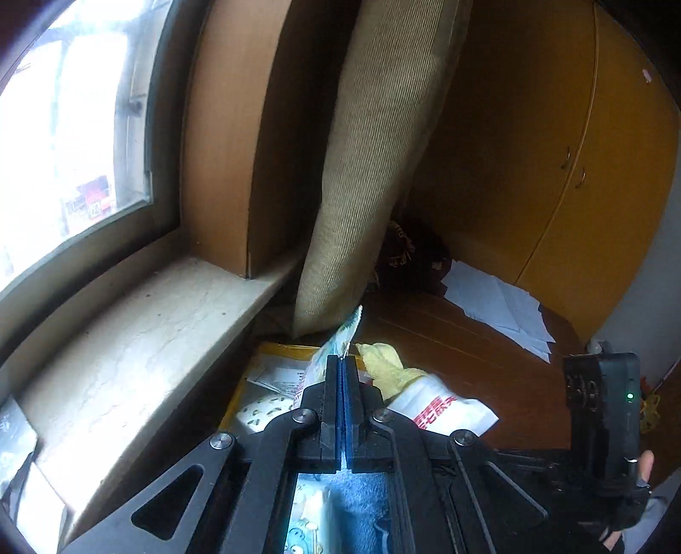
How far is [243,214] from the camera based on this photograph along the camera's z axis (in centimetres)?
21.0

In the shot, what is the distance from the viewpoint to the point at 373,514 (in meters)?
0.115

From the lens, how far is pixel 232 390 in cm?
24.6

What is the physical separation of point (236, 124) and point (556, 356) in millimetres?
713

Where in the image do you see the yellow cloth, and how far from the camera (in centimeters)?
(390, 366), 24.5 centimeters

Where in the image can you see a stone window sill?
[127,341]

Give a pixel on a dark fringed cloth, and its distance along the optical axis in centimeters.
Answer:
[408,252], 49.6 centimeters

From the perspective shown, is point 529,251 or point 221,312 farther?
point 529,251

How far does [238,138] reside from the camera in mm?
173

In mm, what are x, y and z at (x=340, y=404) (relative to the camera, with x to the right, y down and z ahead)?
(2, 40, 90)

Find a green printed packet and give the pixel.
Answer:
(340, 336)

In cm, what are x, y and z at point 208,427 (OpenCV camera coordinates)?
(-12.2, 12.7, 20.6)

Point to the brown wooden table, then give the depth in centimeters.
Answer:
(468,353), 38.3 centimeters

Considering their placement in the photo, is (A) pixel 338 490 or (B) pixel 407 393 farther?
(B) pixel 407 393

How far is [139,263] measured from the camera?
20.0 cm

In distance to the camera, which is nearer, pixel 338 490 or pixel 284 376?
pixel 338 490

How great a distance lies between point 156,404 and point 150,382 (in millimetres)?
19

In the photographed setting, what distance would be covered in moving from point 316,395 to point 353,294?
228mm

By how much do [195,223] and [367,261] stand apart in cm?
19.1

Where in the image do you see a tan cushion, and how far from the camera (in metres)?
[375,170], 0.212 metres

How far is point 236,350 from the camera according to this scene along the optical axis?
283 millimetres

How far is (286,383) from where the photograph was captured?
256mm

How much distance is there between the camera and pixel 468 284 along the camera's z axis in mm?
571
